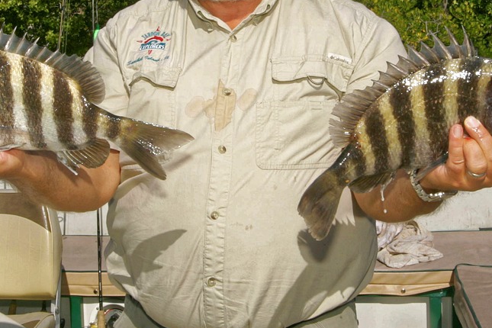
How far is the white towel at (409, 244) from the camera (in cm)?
432.0
